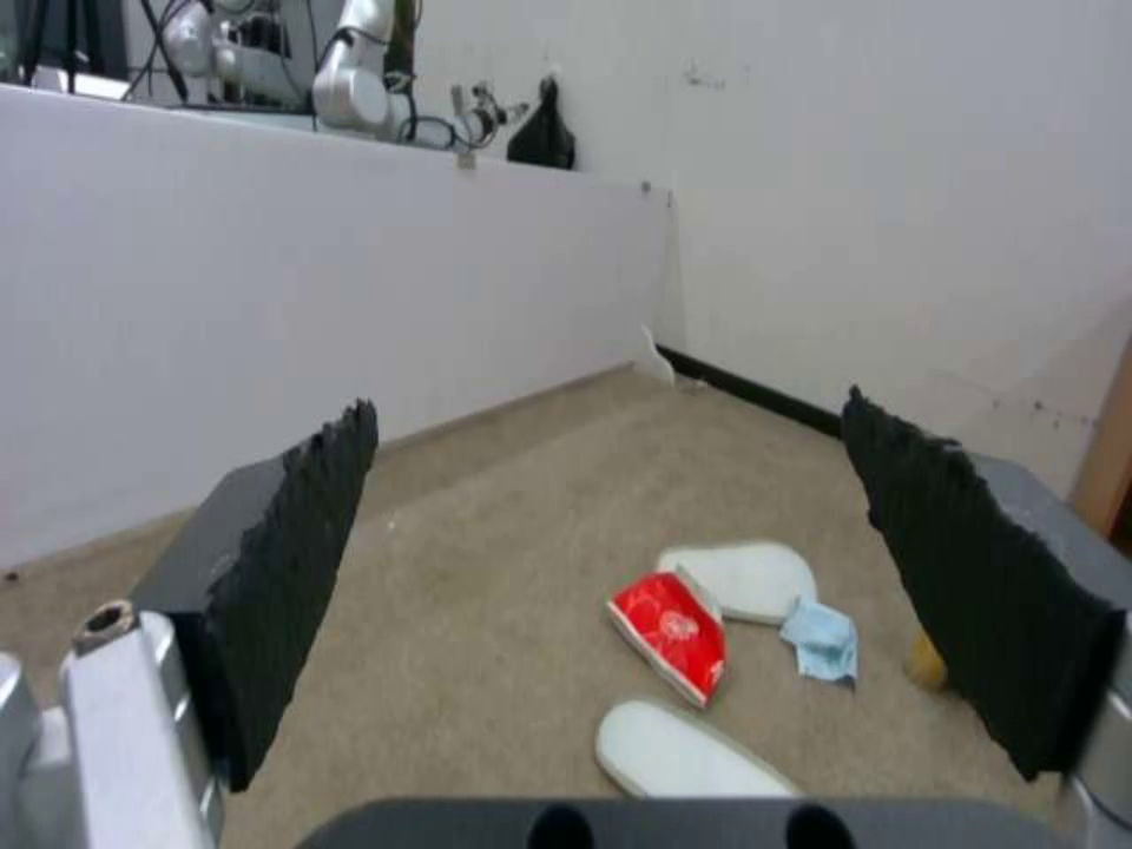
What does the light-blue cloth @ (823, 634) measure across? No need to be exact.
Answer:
approximately 10 cm
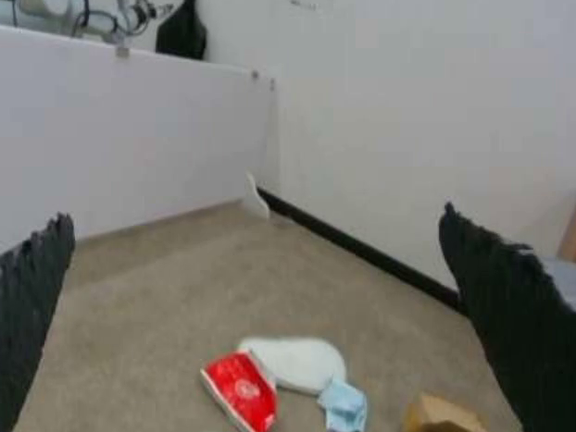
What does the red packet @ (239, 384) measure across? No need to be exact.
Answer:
approximately 10 cm
